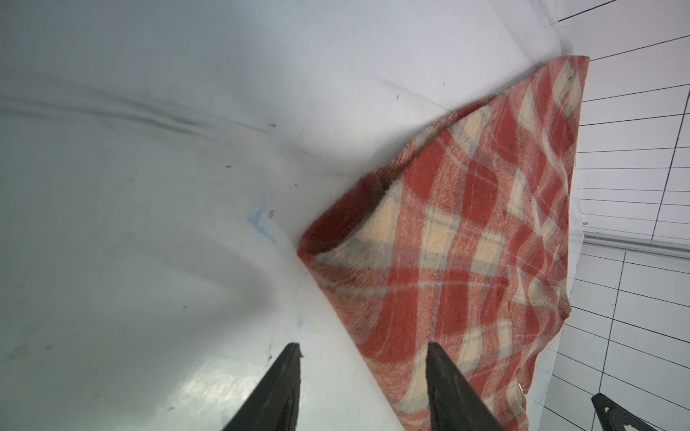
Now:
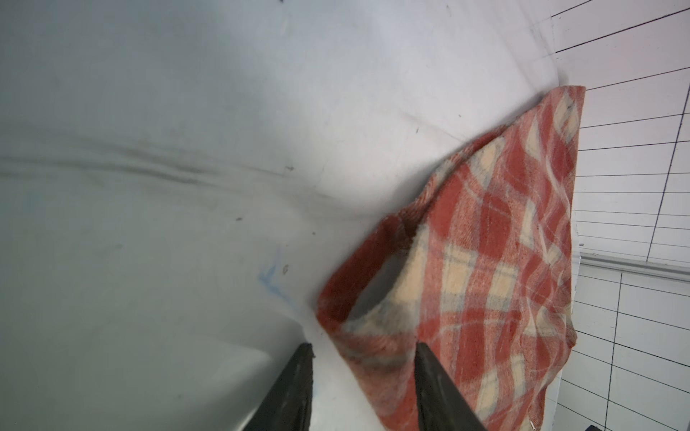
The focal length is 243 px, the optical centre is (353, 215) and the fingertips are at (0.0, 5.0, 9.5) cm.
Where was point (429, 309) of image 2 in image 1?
[404, 259]
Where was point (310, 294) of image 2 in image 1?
[293, 236]
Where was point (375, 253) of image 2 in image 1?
[354, 207]
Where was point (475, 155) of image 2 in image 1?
[459, 123]
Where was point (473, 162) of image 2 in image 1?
[456, 129]
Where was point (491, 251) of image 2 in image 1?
[475, 217]
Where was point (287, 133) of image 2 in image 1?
[270, 94]
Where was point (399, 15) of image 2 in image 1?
out of view
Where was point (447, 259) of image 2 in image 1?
[428, 220]
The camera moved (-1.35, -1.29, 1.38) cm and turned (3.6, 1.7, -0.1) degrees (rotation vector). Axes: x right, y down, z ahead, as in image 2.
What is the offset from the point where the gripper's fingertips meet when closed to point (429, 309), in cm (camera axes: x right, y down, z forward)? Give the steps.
Match in image 1: (404, 259)
Lens distortion: small, but non-square pixels can throw off triangulation
Depth by eye: about 14.1 cm
Right of the camera: about 4.4 cm
Down from the camera: about 5.1 cm
Offset = (right, down, depth) - fingertips = (4.4, 5.1, 14.1) - (0.0, 5.0, 9.5) = (4.4, 0.1, 4.6) cm
Between the fingers? no
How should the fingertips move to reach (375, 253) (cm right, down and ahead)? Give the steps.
Match in image 1: (354, 207)
Lens distortion: small, but non-square pixels can throw off triangulation
Depth by eye: about 11.9 cm
Right of the camera: about 1.1 cm
Down from the camera: about 1.7 cm
Offset = (right, down, depth) - fingertips = (1.1, 1.7, 11.9) - (0.0, 5.0, 9.5) = (1.1, -3.3, 2.4) cm
Between the fingers? no
